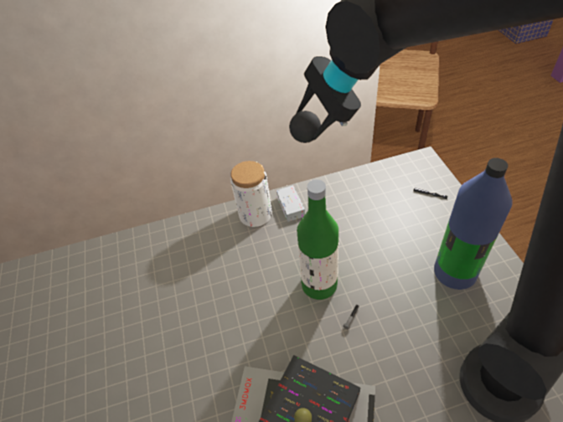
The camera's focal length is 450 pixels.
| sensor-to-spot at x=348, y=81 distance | 26.8 inches |
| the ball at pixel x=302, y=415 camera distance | 28.2 inches |
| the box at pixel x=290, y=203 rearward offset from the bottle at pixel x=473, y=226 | 11.8 inches |
